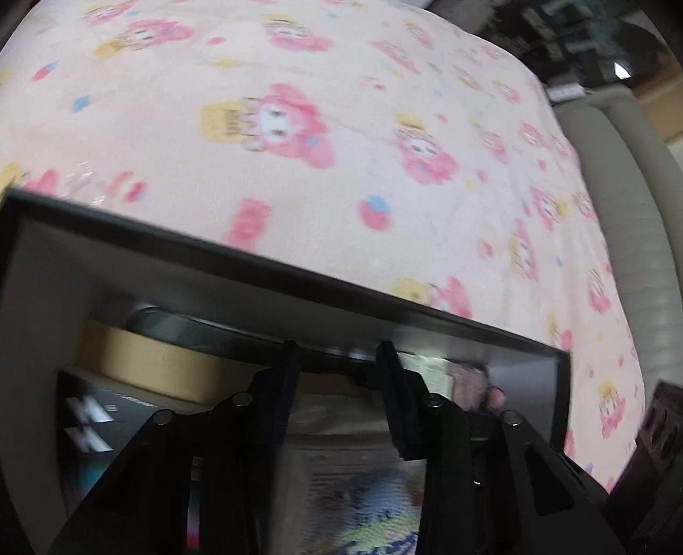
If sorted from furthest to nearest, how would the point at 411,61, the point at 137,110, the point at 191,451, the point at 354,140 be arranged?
1. the point at 411,61
2. the point at 354,140
3. the point at 137,110
4. the point at 191,451

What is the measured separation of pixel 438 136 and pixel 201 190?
273 millimetres

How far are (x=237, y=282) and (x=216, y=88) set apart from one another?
19.4cm

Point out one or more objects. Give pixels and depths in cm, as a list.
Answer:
- box (290, 279): 6.3 cm
- beige tape roll (152, 362): 10.1 cm

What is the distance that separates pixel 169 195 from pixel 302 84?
159 millimetres

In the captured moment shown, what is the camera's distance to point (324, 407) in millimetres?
128

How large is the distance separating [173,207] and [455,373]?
0.662 ft

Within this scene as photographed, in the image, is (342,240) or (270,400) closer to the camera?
(270,400)

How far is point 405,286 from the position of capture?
20.2 centimetres

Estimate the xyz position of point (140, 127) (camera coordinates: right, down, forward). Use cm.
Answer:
(-13.9, -10.6, 12.9)

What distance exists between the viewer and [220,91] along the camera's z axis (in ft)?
0.534

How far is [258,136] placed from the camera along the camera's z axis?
6.73 inches

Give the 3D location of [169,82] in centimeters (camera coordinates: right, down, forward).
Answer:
(-13.7, -15.8, 14.3)

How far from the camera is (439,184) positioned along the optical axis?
9.98 inches

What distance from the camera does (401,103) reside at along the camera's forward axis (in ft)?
0.868

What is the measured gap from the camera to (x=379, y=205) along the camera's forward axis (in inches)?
8.21

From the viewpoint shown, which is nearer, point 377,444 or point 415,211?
point 377,444

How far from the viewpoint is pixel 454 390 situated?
0.154m
